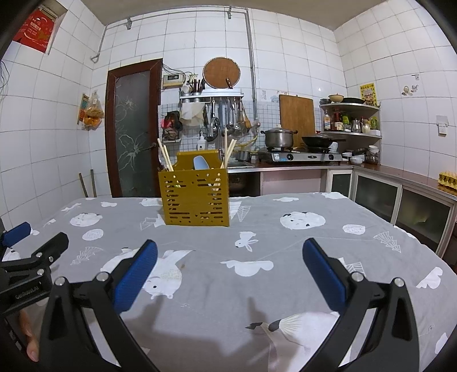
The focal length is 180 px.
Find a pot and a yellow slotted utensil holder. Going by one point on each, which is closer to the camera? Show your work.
Pot: pixel (278, 137), depth: about 133.2 cm
Yellow slotted utensil holder: pixel (195, 197), depth: about 37.6 cm
Comparison: 37.6 < 133.2
Answer: yellow slotted utensil holder
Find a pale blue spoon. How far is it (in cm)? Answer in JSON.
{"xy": [200, 164], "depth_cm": 41.3}
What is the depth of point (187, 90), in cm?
143.6
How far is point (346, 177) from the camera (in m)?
1.297
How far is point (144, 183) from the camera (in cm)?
166.8
